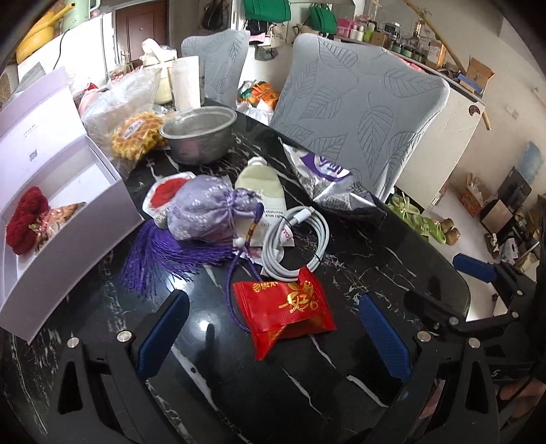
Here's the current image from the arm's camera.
(1) Which has the larger distance to the camera, the pale tube at pixel (261, 186) or the point at (374, 197)?
Solution: point at (374, 197)
(2) At what distance from the camera does the waffle bag at pixel (137, 133) appear, in cm?
Solution: 22.5
(3) Where along the depth axis is the red snack packet at pixel (285, 309), counting from the camera, in cm?
Solution: 11.8
(4) Is the steel bowl at pixel (200, 133) more than 10 centimetres from where the picture was taken? (yes/no)
Solution: yes
(5) Looking at this photo, what's the depth of the point at (437, 269), in cm?
Solution: 18.0
(6) How much distance lies between the silver-purple snack bag at pixel (328, 178) and the waffle bag at pixel (137, 133), point to point, in cm?
Solution: 25.8
(7) Give me the range from the camera to the silver-purple snack bag at pixel (328, 178). Give it in cm.
Solution: 19.0
